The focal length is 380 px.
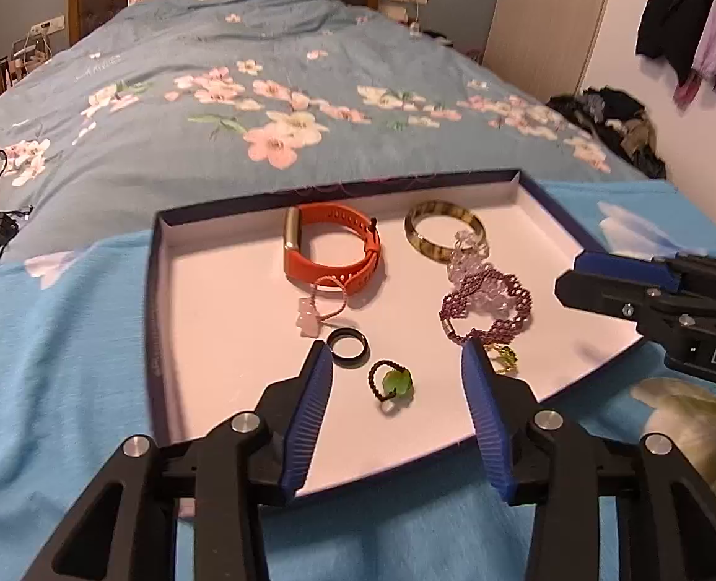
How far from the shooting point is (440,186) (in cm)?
28.7

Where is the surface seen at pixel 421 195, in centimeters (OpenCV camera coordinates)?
(4.8, -7.3, 28.4)

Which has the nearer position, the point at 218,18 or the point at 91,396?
the point at 91,396

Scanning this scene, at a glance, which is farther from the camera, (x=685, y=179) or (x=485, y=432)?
(x=685, y=179)

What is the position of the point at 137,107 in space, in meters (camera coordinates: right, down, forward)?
(-0.353, -0.269, 0.471)

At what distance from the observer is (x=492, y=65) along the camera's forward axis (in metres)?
2.151

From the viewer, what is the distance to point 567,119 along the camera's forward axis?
138.8 cm

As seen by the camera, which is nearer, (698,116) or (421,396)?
(421,396)

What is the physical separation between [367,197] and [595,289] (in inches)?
6.73

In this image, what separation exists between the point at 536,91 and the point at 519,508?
2346 mm

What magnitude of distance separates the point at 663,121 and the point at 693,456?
171.1 cm

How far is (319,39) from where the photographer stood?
1027 mm

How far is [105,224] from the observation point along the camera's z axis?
1.120 feet

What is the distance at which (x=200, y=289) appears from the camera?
0.220 m

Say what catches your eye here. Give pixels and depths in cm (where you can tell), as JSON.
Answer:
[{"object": "purple beaded bracelet", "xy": [485, 309]}, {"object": "green-stone ring", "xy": [392, 381]}, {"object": "pink charm ring", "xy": [318, 309]}, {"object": "black ring", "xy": [349, 347]}, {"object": "amber bangle", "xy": [445, 229]}, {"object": "orange watch", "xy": [333, 250], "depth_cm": 25.3}]

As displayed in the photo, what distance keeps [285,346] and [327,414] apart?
45 millimetres

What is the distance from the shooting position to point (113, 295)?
0.207 metres

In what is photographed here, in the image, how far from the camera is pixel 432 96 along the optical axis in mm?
780
